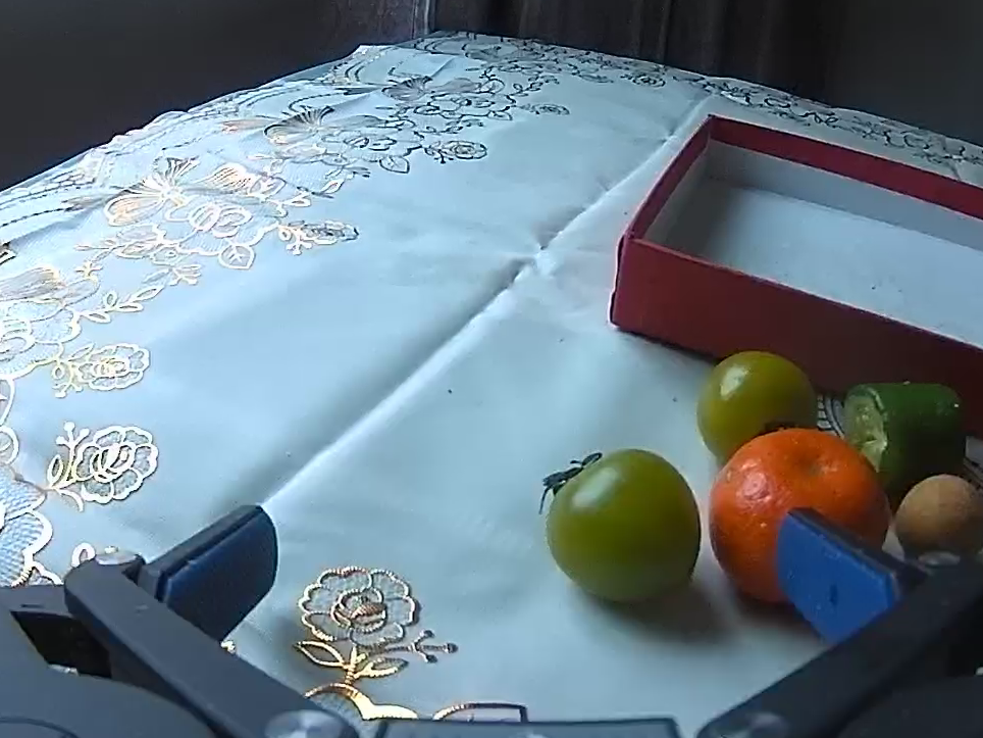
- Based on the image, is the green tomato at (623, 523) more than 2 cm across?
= Yes.
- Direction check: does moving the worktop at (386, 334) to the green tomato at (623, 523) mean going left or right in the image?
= right
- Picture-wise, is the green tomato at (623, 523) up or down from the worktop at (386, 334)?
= down
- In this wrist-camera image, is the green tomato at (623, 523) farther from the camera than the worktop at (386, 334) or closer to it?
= closer
